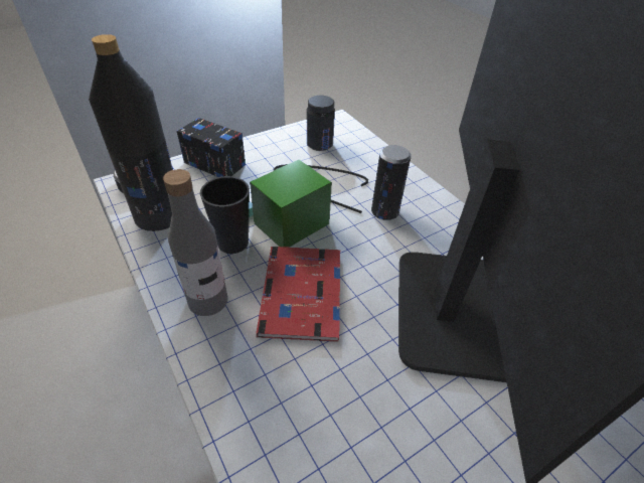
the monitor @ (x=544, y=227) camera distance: 37.0cm
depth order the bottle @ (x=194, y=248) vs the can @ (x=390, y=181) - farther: the can
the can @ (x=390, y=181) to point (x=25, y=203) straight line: 176.4cm
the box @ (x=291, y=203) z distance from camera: 67.6cm
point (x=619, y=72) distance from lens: 28.5cm
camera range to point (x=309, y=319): 62.2cm
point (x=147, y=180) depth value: 68.4cm
